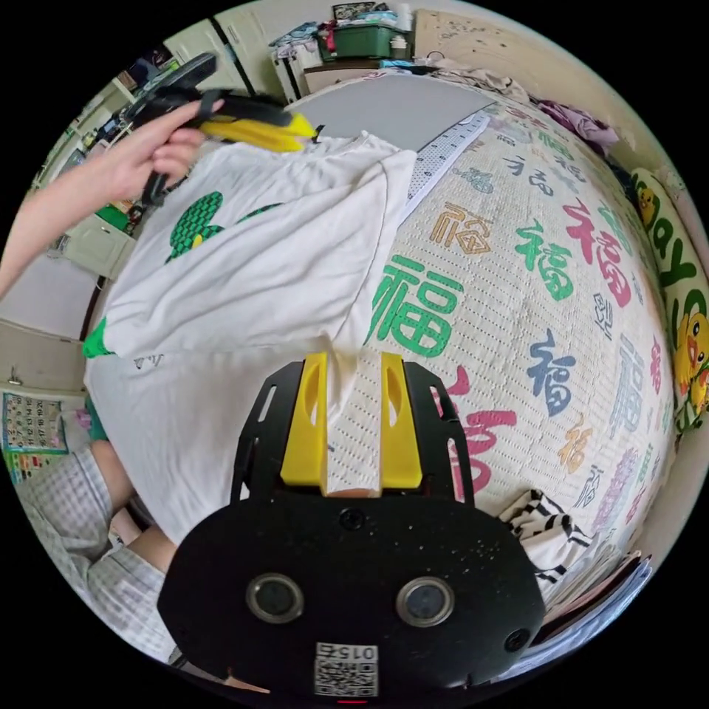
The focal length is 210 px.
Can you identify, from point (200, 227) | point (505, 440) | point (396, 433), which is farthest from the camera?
point (200, 227)

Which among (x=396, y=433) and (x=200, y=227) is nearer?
(x=396, y=433)

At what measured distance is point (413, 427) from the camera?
7.6 cm

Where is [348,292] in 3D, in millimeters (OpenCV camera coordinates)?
(-9, -67, 191)

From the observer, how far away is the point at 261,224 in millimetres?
206

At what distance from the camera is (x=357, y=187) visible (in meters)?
0.195

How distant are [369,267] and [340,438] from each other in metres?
0.163

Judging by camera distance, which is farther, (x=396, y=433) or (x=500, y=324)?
(x=500, y=324)

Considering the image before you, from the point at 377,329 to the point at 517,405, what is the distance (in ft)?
0.524

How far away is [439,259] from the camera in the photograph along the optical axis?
0.645 ft

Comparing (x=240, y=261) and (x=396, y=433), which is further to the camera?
(x=240, y=261)

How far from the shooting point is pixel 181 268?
0.218 m

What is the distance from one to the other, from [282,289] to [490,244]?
23.7 centimetres

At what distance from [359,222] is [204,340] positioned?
0.214 meters

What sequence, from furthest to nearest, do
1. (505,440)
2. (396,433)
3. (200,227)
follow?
(200,227) > (505,440) > (396,433)

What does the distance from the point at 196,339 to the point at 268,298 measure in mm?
105

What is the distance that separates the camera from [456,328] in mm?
185

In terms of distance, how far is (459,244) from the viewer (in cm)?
19.5

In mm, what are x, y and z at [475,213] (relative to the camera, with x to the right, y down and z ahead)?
(148, -188, 198)

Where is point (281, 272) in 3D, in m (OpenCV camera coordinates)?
(-0.079, -0.093, 0.197)

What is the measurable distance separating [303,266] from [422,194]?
0.179 m

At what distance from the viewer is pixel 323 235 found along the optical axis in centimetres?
19.4

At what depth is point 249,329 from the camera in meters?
0.195
